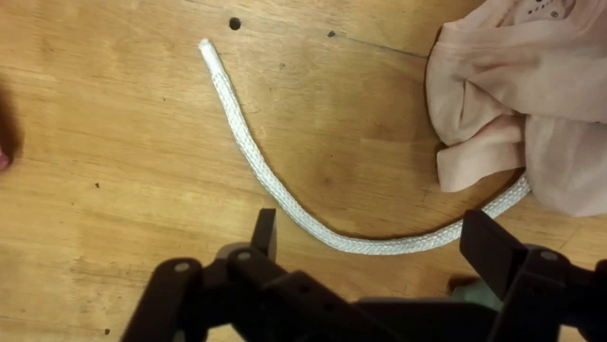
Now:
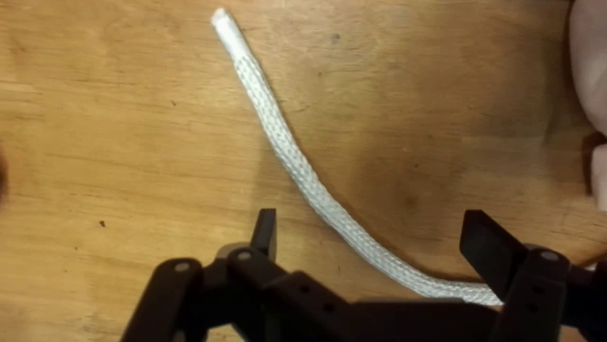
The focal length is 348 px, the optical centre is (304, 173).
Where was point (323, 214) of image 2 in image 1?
[266, 185]
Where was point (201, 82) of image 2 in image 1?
[186, 86]
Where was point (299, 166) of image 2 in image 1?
[251, 150]
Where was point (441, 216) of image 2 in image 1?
[346, 192]
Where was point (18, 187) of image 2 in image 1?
[31, 152]
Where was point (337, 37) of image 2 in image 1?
[283, 65]
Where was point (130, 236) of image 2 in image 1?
[119, 196]
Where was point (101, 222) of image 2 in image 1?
[96, 184]
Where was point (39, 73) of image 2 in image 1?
[62, 68]
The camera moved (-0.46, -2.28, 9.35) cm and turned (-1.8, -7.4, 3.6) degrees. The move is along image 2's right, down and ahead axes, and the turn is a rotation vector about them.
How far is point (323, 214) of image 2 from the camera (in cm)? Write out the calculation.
Match in image 1: (266, 185)
Lens distortion: small
Without the rotation = (266, 185) rotated by (1.8, 7.4, -3.6) degrees = (312, 175)
Shift in y = 175 − 214 = -39 px
Pixels from centre = 175 − 173 = 2 px
Depth = (focal length × move down − pixels from centre × move ahead) / shift = (348 × (-2.28) − 2 × 9.35) / (-39) = (-793.44 − 18.7) / (-39) = -812.14 / (-39) = 20.8 cm
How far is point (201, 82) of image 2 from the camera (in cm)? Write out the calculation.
Match in image 1: (186, 86)
Lens distortion: small
Without the rotation = (186, 86) rotated by (1.8, 7.4, -3.6) degrees = (228, 84)
Shift in x = 228 − 201 = 27 px
Pixels from centre = 228 − 304 = -76 px
Depth = (focal length × move right − pixels from centre × move ahead) / shift = (348 × (-0.46) − (-76) × 9.35) / 27 = (-160.08 − (-710.6)) / 27 = 550.52 / 27 = 20.4 cm
